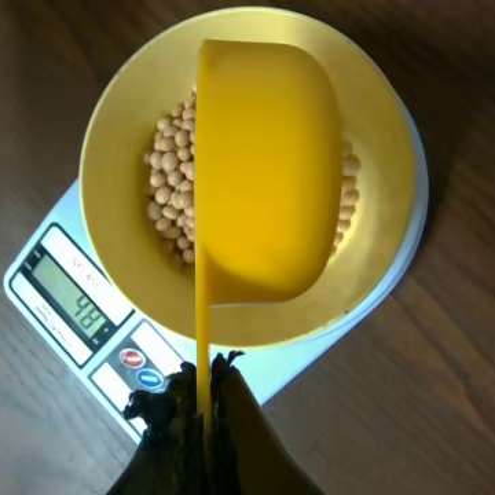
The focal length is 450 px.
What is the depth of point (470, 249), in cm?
21.1
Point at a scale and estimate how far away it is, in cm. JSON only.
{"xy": [116, 348], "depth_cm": 24.4}
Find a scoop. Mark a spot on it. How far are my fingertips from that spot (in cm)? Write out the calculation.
Where the fingertips would meet: pixel (191, 409), depth ≈ 9.5 cm
Scoop: pixel (268, 116), depth ≈ 9.1 cm
Forward = object depth - fingertip depth = 9.1 - 9.5 = -0.4 cm
Right of the fingertips ≈ 1.6 cm
Down from the fingertips ≈ -6.1 cm
Straight-line distance = sqrt(forward^2 + right^2 + down^2) = sqrt((-0.4)^2 + 1.6^2 + (-6.1)^2) = 6.3 cm
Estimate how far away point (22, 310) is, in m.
0.263
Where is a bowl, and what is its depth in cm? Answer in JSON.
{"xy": [149, 87], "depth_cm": 17.4}
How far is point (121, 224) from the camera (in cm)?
18.4
